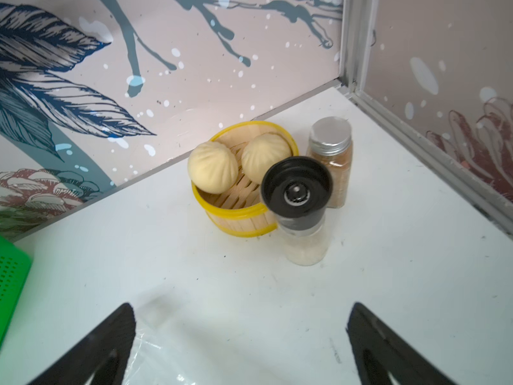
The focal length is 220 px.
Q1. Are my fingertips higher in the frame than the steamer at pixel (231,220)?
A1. No.

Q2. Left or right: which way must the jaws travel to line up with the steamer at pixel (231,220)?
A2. Left, as far as I can tell.

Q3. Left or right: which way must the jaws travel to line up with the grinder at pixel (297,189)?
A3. Right, as far as I can tell.

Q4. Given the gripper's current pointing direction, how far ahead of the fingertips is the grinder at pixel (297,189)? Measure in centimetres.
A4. 11.4 cm.

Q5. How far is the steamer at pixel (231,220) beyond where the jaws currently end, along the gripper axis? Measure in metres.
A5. The steamer at pixel (231,220) is 0.176 m ahead.

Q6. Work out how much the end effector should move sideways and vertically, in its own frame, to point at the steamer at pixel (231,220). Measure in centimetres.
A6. Go 1.3 cm left and 7.2 cm down.

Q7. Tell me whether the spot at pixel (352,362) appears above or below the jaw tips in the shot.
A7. In the shot, the spot at pixel (352,362) is below the jaw tips.

